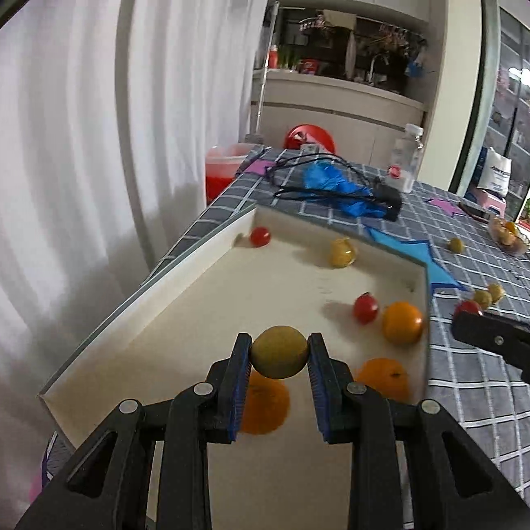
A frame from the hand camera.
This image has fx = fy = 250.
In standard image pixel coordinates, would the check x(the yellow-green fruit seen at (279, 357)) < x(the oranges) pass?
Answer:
yes
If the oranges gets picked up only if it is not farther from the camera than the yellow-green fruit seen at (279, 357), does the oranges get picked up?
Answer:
no
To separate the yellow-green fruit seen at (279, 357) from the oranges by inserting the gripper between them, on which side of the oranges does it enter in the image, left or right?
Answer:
left
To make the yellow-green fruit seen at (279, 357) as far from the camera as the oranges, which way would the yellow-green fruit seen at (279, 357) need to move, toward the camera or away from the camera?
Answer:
away from the camera
